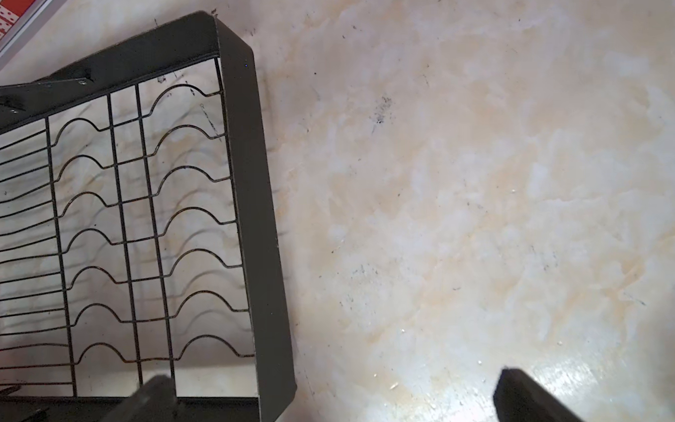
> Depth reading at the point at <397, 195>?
~27.0 cm.
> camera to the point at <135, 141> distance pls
~32.7 cm.
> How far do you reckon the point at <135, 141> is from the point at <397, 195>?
~26.0 cm.
